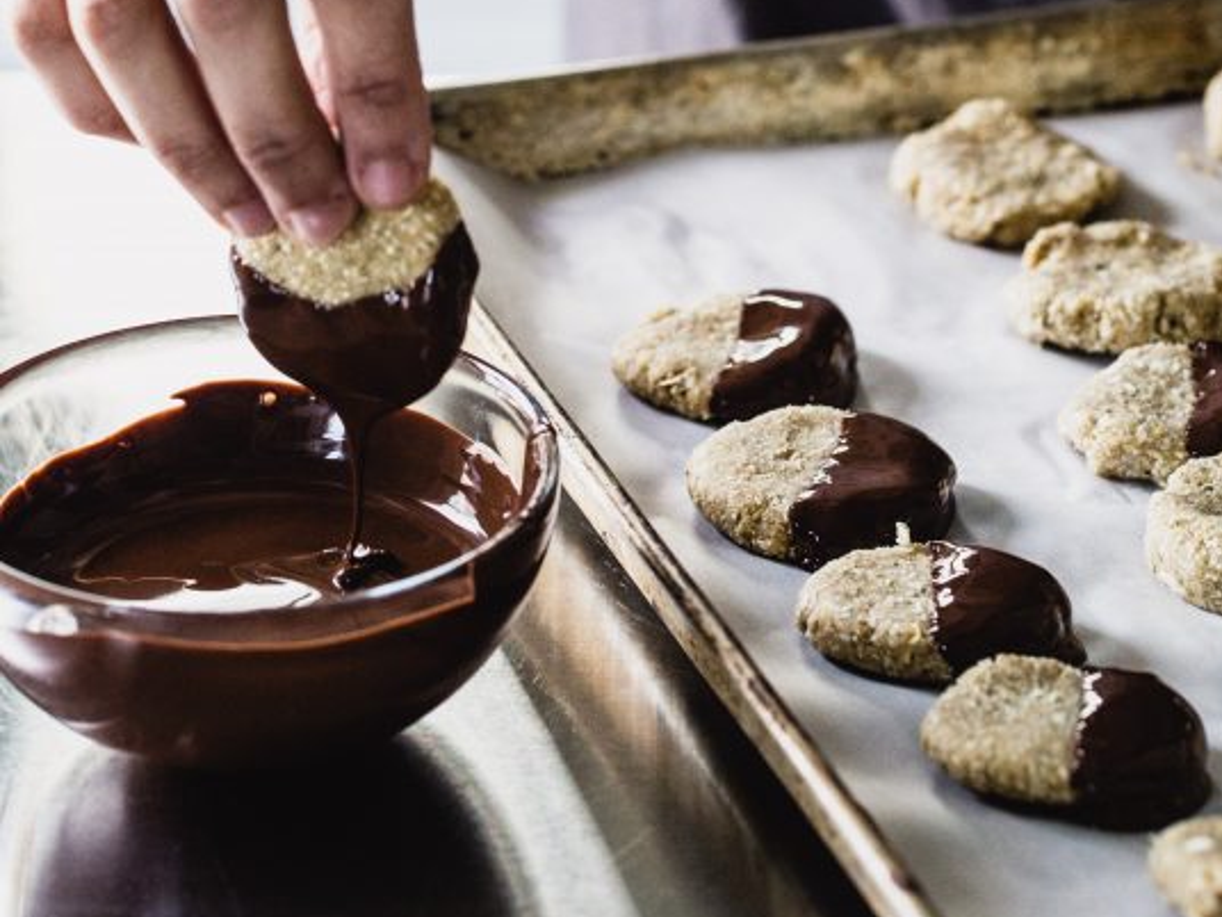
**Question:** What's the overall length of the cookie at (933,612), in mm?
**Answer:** 48

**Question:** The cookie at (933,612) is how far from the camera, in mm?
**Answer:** 714

